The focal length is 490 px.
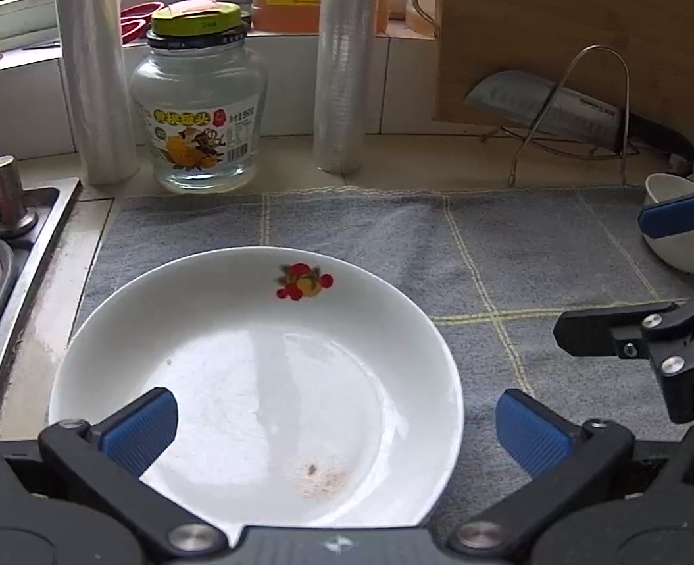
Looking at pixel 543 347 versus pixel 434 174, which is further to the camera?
pixel 434 174

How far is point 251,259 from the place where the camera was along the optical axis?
270 mm

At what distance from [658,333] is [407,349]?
138 mm

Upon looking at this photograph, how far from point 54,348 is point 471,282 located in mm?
279

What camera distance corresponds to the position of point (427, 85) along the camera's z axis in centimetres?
48.4

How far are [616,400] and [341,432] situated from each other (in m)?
0.171

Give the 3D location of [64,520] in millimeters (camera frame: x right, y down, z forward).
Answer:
(-40, 34, 56)

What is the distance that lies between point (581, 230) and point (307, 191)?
0.794 feet

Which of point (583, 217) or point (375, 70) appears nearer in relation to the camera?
point (583, 217)

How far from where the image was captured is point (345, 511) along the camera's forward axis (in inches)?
7.57

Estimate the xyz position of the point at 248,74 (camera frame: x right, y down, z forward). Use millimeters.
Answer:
(-78, -165, 359)

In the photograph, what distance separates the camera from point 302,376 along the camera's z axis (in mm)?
250

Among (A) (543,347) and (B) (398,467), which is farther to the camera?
(A) (543,347)

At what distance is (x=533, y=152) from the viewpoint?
507 mm

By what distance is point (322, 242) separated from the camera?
1.164ft

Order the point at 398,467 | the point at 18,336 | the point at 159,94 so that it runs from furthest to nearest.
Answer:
1. the point at 159,94
2. the point at 18,336
3. the point at 398,467

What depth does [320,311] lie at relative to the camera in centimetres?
27.0

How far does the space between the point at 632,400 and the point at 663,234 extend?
0.113 m

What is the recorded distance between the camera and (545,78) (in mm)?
406

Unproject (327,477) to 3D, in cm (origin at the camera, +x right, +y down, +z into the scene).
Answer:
(-0.8, 8.7, 20.8)

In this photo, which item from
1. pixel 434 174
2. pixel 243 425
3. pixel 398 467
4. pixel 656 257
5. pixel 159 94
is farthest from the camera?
pixel 434 174

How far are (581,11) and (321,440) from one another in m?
0.448

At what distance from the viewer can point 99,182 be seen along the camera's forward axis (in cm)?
40.0
